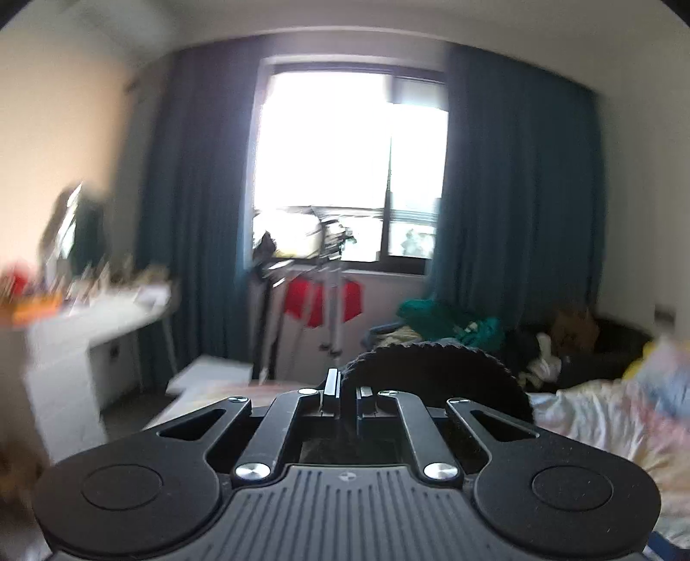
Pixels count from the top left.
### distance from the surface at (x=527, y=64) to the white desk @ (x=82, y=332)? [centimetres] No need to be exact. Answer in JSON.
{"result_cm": 301}

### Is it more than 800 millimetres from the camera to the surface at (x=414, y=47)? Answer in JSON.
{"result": true}

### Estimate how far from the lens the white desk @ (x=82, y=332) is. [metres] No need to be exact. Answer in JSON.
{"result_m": 0.97}

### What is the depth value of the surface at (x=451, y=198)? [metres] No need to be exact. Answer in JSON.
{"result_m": 1.76}

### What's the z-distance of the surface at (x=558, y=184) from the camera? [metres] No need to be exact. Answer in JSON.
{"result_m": 1.70}

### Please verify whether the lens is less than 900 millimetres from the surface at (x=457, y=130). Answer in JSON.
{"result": false}

